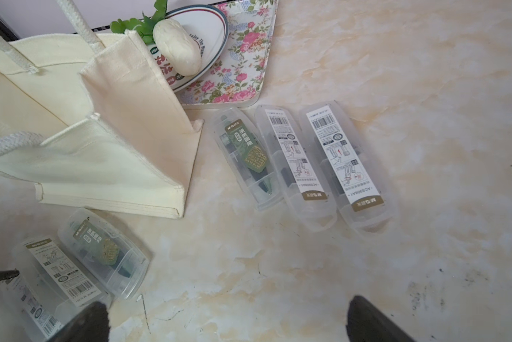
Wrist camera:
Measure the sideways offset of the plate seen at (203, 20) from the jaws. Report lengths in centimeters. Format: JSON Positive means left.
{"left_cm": 4.3}
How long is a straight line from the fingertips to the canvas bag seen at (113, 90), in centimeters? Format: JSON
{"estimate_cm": 20.0}
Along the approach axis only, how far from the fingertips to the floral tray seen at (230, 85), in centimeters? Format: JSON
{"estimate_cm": 29.5}
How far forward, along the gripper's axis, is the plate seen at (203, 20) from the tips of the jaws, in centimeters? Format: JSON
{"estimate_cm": 40.6}
